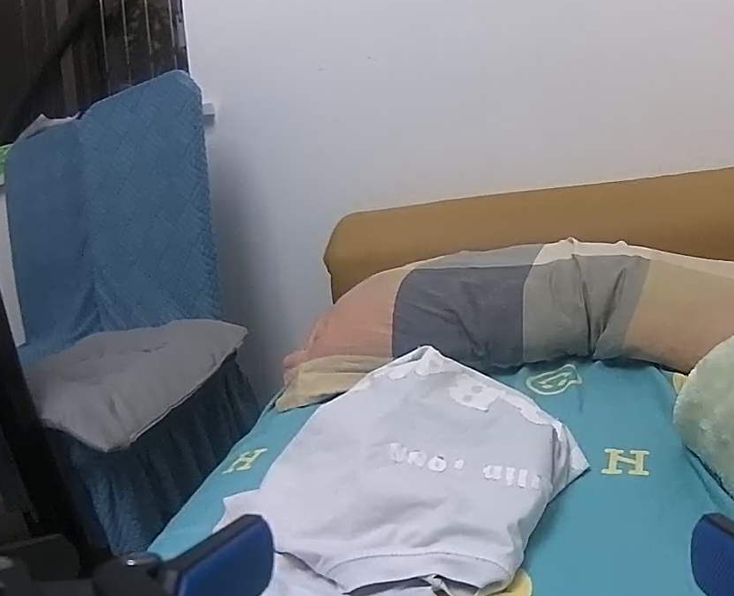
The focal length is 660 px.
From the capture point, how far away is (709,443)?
0.463 meters

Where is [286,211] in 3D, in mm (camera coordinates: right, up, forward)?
(-182, 193, 1438)

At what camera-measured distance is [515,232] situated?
1.101 metres

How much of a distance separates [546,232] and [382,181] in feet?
1.289

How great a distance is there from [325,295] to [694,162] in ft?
2.691

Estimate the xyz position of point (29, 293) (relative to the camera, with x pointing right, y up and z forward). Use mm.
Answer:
(-900, 33, 1560)

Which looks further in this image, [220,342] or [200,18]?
[200,18]

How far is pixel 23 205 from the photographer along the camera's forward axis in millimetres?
1530

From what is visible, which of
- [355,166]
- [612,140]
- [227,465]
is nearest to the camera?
[227,465]

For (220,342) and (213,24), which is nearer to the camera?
(220,342)

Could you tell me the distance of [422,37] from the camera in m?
1.218

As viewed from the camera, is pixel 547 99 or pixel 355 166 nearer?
pixel 547 99

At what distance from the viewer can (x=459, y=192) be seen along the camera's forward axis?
4.164ft

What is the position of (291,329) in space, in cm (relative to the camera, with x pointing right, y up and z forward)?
(-17.5, -7.0, 150.4)

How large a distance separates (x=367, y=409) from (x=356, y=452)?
0.131 ft

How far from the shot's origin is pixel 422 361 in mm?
581

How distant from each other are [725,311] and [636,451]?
9.79 inches

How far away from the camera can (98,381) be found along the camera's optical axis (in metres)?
1.026

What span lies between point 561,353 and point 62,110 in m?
1.647

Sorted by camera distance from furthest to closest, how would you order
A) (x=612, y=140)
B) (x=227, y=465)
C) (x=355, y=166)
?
1. (x=355, y=166)
2. (x=612, y=140)
3. (x=227, y=465)

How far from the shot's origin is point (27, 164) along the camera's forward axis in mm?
1506

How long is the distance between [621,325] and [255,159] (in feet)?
3.158

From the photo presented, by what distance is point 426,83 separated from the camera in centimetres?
124.0
